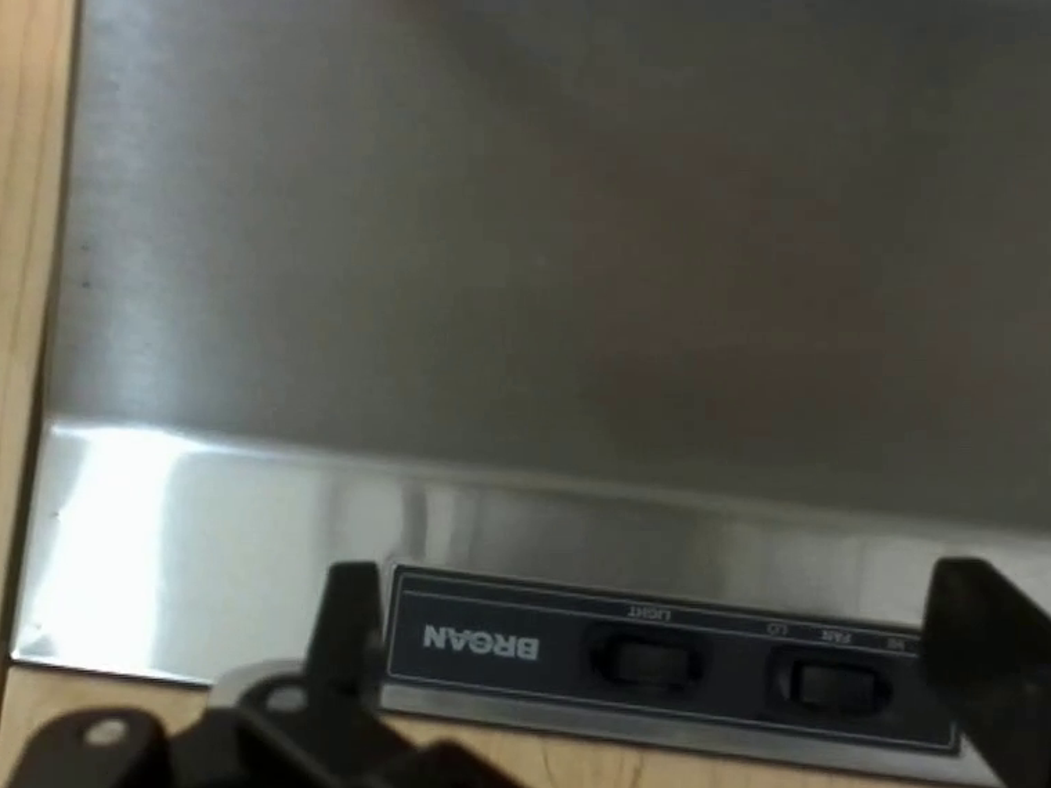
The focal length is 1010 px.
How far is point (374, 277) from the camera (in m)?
0.192
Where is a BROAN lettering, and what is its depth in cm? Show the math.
Position in the image: (490, 644)
Edge pixels: (423, 636), (538, 649)
Span in pixels = sqrt((538 - 423)^2 + (649 - 636)^2) = 116 px
Actual span: about 2.9 cm
Distance = focal length * actual span / span in pixels = 1010 * 2.9 / 116 = 25.2 cm
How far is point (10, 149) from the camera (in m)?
0.276
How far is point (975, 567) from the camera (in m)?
0.150
